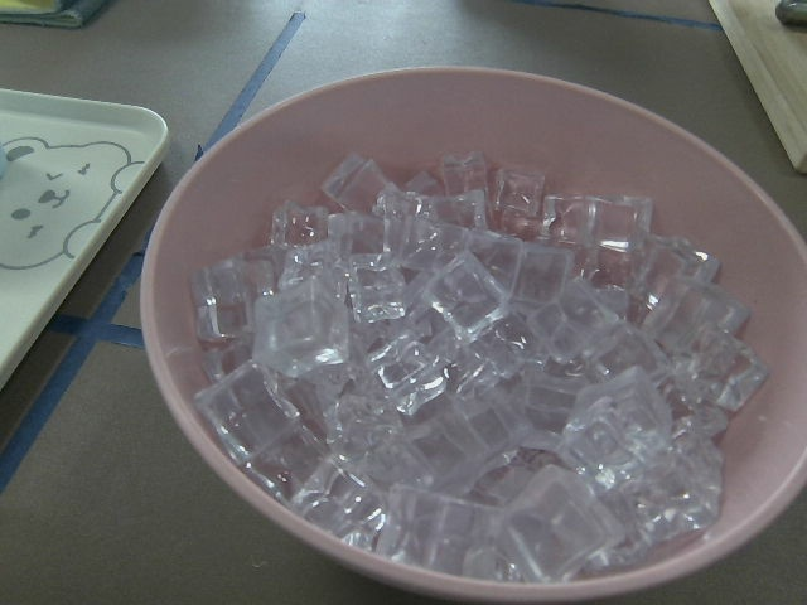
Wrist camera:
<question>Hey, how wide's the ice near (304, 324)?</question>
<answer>Roughly 33mm</answer>
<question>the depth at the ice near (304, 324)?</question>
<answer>Roughly 185mm</answer>
